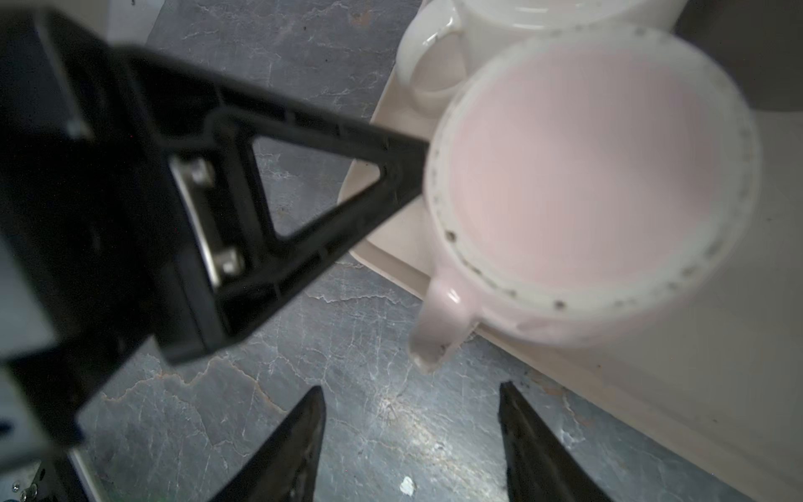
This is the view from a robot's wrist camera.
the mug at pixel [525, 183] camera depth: 6.0 cm
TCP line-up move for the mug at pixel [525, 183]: 2.5 cm right / 7.1 cm up
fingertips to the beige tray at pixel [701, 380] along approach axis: 1.8 cm
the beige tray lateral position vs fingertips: 12.3 cm right
